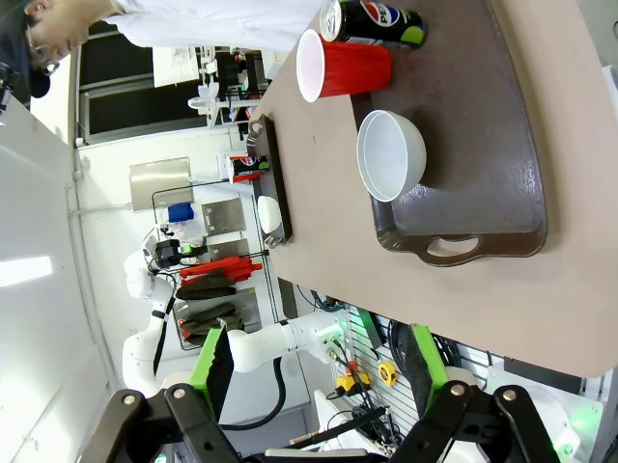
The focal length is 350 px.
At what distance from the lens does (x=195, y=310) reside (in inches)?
177.45

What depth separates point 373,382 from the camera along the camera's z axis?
994 mm

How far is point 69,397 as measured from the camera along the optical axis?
2755 millimetres

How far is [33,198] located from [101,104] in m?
1.832

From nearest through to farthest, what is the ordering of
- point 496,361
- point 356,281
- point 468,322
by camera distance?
1. point 468,322
2. point 496,361
3. point 356,281

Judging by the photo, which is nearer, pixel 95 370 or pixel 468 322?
pixel 468 322

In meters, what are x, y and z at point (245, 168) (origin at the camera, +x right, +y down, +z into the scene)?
(-0.218, -0.227, 1.094)

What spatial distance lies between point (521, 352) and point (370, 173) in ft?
0.971

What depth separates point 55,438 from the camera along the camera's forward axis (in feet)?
7.335

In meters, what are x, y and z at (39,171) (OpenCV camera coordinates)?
(-3.034, -0.752, 2.981)

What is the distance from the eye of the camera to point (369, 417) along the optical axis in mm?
764

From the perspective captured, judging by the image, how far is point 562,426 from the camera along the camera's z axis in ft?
1.203

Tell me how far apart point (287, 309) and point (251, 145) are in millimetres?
3765

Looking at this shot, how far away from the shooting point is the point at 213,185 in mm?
4503

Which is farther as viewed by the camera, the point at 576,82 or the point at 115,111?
the point at 115,111

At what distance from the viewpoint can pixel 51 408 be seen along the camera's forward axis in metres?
2.369

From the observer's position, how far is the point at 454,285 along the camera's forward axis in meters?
0.412

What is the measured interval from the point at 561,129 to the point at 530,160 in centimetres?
4.5

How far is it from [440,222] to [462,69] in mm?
185

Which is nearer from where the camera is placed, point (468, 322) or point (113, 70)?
point (468, 322)

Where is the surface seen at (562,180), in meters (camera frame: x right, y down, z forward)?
(0.216, -0.051, 0.249)

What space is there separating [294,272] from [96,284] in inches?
162.46

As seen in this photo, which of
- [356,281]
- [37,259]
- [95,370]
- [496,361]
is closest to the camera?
[496,361]
